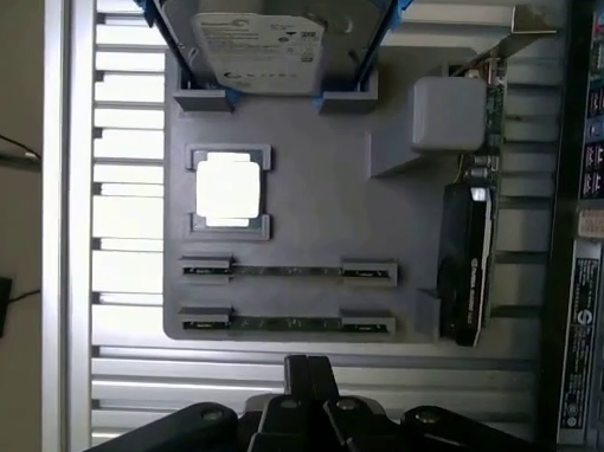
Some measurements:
Quick one: point (447, 127) nearer the lens than point (438, 192)? -> yep
At what distance from the camera does point (524, 409) appear? -> 0.338 m
Kindly provide the distance between point (105, 114) and point (438, 192). -> 0.243 m
What depth does the camera see point (105, 114) at? -> 0.329 m
Estimate how far point (489, 179) lies from point (377, 436) in the physical scene. -> 0.203 m
What is the depth value of point (142, 389)? -> 0.330 m
How far is point (142, 389) to point (447, 127)? -> 0.274 m
